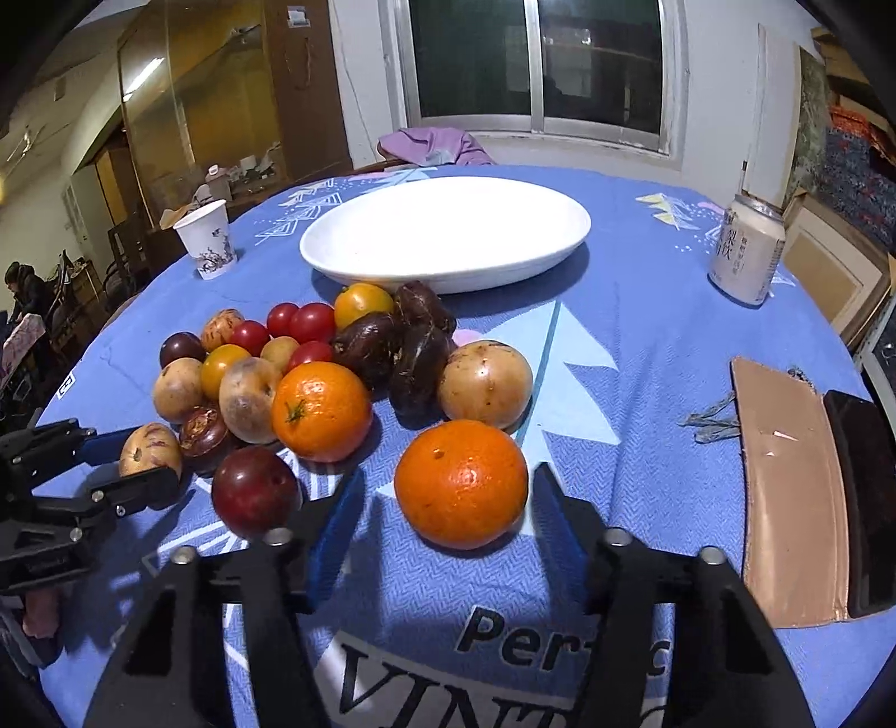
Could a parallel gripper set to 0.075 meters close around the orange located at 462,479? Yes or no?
yes
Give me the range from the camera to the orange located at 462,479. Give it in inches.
It's about 4.0 inches away.
